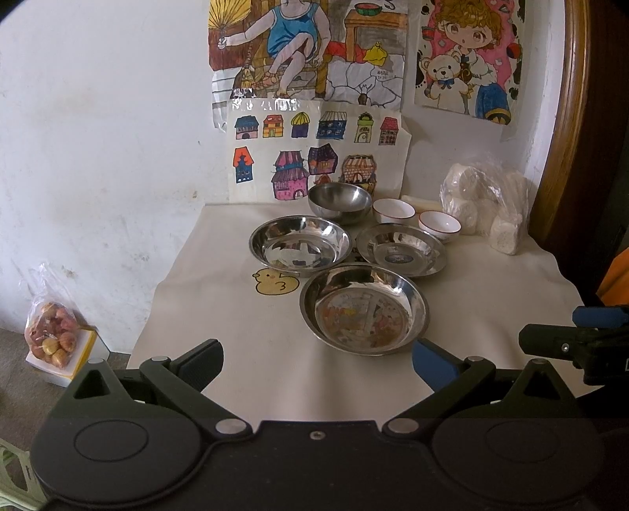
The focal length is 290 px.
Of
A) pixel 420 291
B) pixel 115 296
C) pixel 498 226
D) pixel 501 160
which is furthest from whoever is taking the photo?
pixel 115 296

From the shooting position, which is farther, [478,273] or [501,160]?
[501,160]

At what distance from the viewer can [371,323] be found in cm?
37.9

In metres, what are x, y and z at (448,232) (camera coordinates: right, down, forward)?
(0.244, -0.071, 0.508)

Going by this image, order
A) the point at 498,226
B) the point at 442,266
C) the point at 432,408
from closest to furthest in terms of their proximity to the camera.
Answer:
1. the point at 432,408
2. the point at 442,266
3. the point at 498,226

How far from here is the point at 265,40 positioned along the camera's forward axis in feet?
1.380

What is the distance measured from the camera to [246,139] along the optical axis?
54.9 centimetres

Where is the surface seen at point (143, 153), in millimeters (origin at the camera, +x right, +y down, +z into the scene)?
(-391, -262, 539)

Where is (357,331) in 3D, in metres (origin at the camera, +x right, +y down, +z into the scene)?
(0.052, 0.079, 0.370)

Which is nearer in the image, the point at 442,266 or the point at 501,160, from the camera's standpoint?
the point at 442,266

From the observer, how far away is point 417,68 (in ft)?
1.514

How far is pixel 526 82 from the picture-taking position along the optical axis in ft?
1.474

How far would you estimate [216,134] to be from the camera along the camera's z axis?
1.759 feet

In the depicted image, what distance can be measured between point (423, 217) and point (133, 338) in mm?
1062

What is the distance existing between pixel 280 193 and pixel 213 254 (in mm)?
221

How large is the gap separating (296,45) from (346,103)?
6.18 inches

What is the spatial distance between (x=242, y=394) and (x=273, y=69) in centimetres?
54.7

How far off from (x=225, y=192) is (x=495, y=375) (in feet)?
2.090

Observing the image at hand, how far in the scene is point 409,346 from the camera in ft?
1.164

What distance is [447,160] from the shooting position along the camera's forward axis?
58.9 cm

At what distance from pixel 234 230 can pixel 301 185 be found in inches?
7.04

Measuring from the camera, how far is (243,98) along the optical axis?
0.495 meters

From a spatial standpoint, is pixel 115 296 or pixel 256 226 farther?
pixel 115 296
